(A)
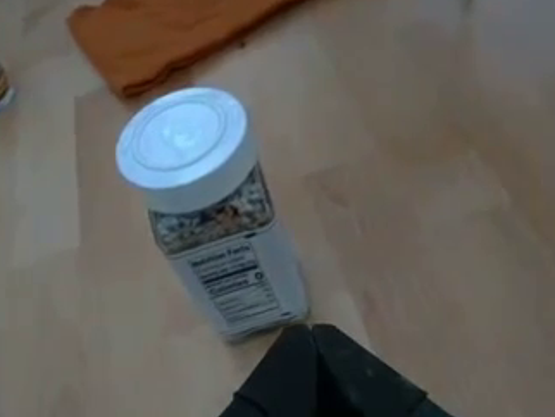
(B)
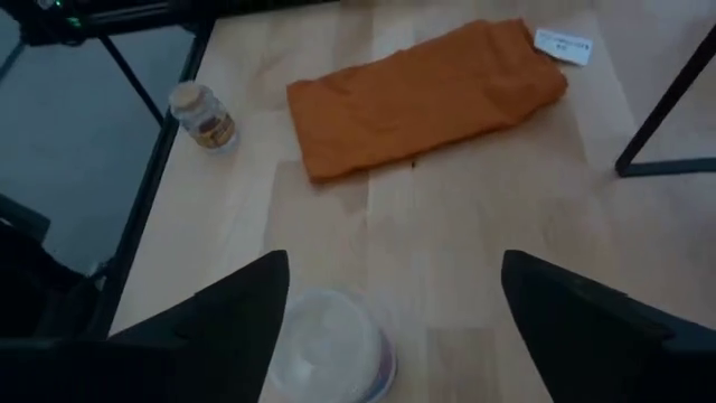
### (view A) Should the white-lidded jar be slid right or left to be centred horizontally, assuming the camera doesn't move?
right

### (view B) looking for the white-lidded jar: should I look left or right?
left

